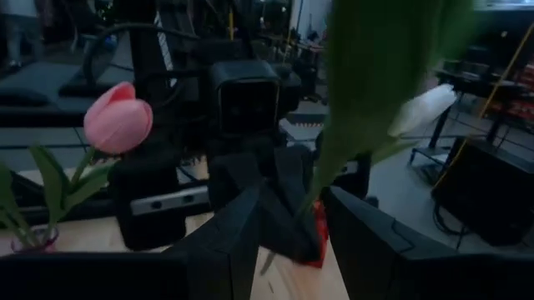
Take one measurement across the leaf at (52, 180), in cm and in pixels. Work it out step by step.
Actual span ≈ 1.9 cm
Edges: (44, 183), (66, 176)
Span in the image = √((66 - 44)² + (183 - 176)²) = 23 px
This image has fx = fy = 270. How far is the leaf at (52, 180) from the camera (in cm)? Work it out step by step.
Distance = focal length · actual span / span in the image = 270 · 1.9 / 23 = 22.3 cm
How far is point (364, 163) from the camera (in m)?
0.21
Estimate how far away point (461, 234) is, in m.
1.88
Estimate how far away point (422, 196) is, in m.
2.30
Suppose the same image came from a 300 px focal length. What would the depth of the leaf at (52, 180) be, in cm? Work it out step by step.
Distance = focal length · actual span / span in the image = 300 · 1.9 / 23 = 24.8 cm
